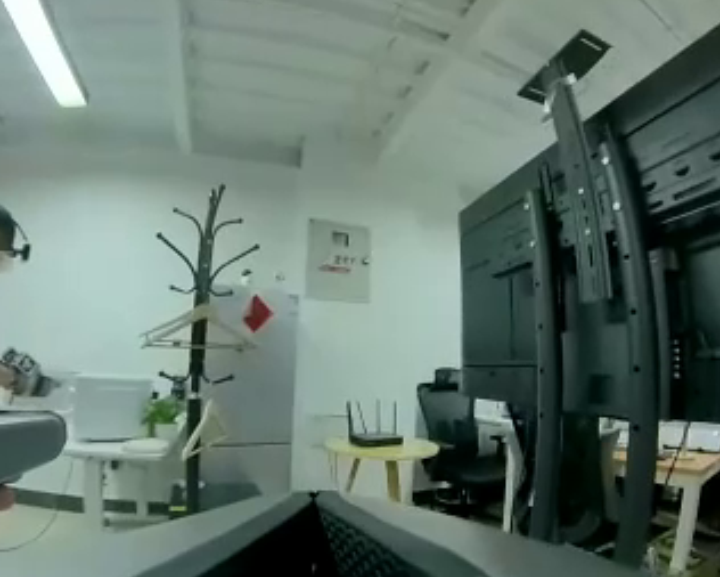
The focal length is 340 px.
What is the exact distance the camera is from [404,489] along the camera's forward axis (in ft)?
7.65

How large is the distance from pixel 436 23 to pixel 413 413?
8.172 feet

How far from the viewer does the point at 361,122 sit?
2.56 metres

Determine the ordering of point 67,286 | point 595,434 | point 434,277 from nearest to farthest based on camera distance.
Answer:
1. point 595,434
2. point 67,286
3. point 434,277

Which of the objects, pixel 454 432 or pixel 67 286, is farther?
pixel 454 432

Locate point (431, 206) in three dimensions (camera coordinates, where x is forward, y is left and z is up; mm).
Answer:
(2942, -617, 702)

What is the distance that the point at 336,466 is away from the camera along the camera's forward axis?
208.4 cm

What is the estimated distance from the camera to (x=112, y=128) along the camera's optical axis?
2.24 metres

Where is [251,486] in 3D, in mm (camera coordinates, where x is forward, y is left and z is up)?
(1475, 521, -985)

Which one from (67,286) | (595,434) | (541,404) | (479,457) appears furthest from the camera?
(479,457)

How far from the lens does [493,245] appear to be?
1.09 m

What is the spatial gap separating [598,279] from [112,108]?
302.5 centimetres

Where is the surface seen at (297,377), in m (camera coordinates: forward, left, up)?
(2.135, 0.400, -0.574)

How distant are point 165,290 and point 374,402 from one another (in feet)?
5.43

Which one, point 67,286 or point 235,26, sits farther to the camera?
point 67,286

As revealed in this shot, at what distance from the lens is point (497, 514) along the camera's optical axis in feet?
7.43

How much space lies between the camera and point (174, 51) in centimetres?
155.3

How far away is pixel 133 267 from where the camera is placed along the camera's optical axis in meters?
2.07

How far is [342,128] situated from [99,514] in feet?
9.37

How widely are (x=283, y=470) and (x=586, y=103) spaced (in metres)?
3.15

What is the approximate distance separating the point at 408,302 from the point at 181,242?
1.73 m

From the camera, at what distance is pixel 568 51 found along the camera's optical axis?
0.70 m

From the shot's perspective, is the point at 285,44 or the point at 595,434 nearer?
the point at 595,434
